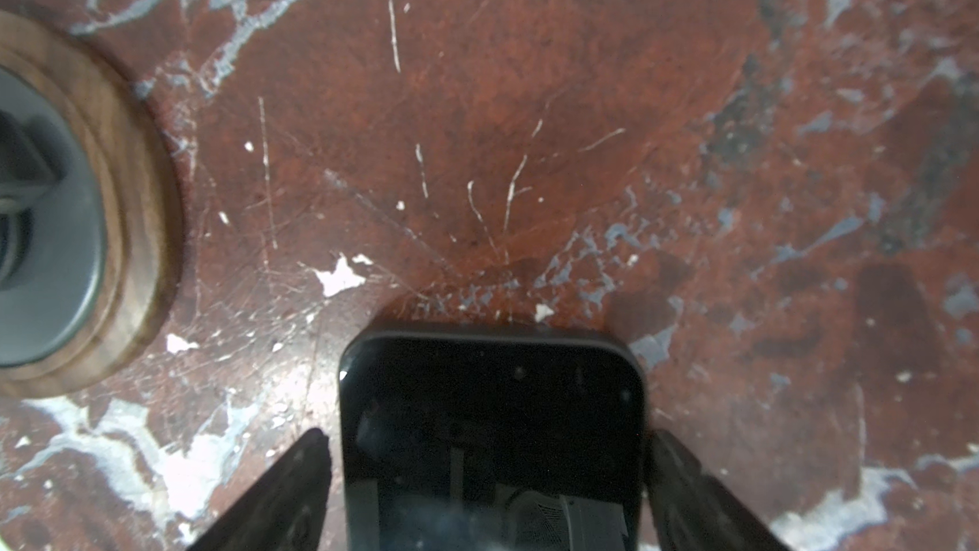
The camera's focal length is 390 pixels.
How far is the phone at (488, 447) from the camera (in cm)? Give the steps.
Physical size ≈ 7.1 cm
Edge pixels: (341, 447), (644, 447)
Apparent size = 644 - 341 = 303 px
Depth = focal length · physical size / apparent size = 390 · 7.1 / 303 = 9.1 cm
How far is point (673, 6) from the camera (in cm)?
8.5
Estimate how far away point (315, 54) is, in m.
0.093
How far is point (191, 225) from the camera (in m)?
0.102
